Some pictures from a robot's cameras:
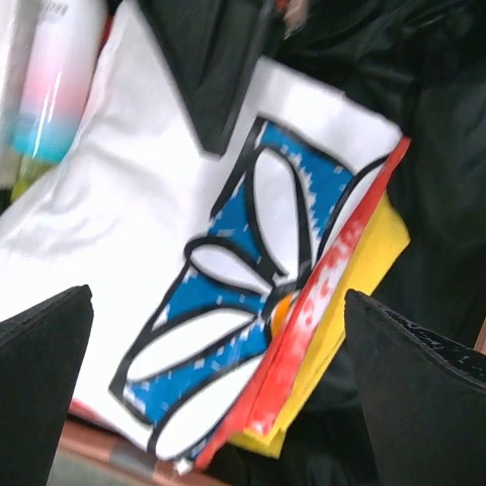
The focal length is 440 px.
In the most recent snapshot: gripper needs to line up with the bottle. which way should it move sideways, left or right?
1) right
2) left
2) left

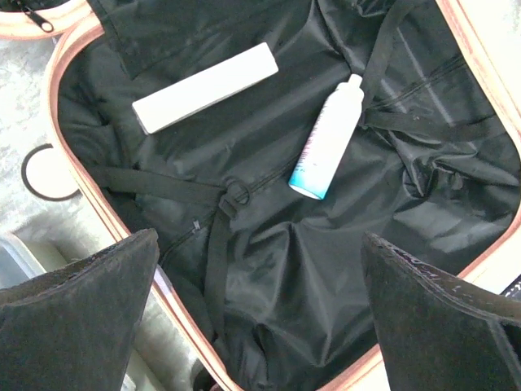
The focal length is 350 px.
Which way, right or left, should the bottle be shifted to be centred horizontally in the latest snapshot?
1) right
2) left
2) left

